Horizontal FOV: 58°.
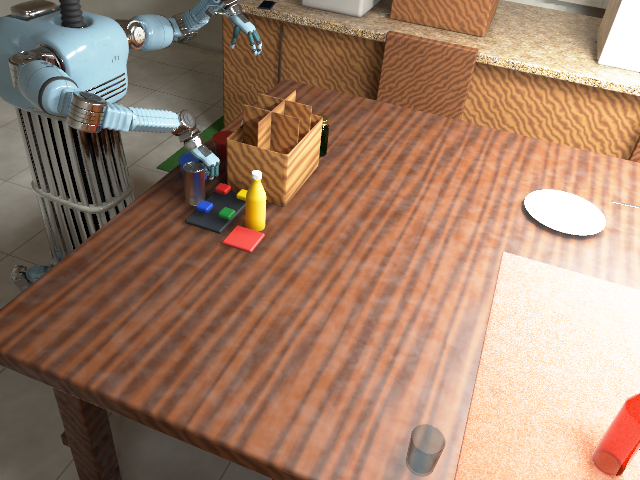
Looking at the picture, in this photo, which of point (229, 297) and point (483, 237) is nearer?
point (229, 297)

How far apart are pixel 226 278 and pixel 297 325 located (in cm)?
26.5

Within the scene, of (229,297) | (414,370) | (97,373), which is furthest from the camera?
(229,297)

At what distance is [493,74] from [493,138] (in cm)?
76.9

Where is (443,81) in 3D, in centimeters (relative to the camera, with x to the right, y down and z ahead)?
(65.1, -83.6, 306.3)

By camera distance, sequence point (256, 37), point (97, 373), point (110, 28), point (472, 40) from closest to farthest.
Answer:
1. point (97, 373)
2. point (110, 28)
3. point (256, 37)
4. point (472, 40)

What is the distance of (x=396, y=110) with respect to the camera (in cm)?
265.0

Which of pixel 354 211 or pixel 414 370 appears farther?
pixel 354 211

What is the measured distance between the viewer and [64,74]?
1617 mm

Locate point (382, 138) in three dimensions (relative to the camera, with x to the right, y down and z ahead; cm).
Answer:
(26.0, -42.2, 241.5)

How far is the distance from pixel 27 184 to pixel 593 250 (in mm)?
2956

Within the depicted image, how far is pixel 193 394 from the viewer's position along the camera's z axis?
132.1 cm

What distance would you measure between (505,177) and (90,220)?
5.161 feet

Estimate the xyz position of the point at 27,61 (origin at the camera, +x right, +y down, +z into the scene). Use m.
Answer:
(-0.832, -0.508, 1.652)

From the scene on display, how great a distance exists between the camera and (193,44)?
5288 mm

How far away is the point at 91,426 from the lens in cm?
163.4

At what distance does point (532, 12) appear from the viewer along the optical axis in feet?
12.320

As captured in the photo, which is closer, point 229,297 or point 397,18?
point 229,297

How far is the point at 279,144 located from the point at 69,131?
0.698 m

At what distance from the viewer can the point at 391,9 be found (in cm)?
332.1

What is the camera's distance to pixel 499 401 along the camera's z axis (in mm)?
1375

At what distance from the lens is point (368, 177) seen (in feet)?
7.067

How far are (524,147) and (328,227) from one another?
1082 mm
